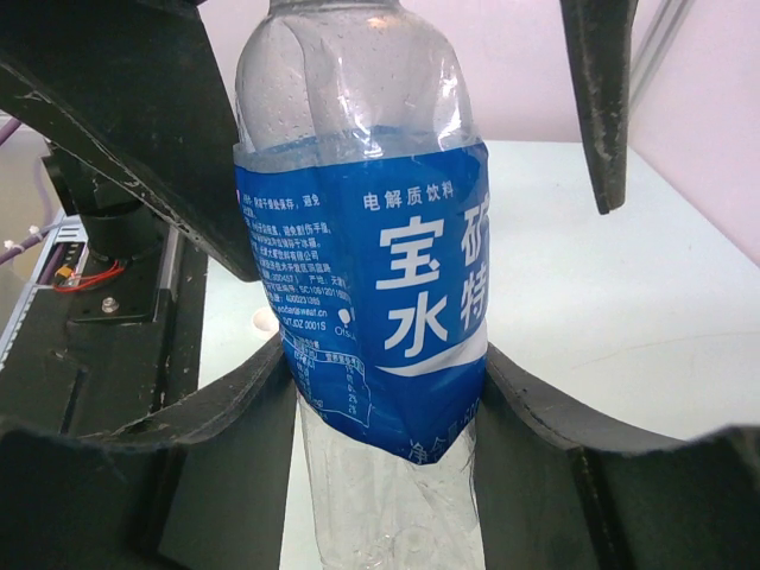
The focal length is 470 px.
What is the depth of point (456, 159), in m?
0.085
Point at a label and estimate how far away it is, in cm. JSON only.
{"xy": [371, 248], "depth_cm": 8.5}
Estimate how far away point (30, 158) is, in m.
0.577
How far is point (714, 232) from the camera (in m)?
0.667
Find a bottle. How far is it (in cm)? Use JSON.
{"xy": [362, 154], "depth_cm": 8.2}
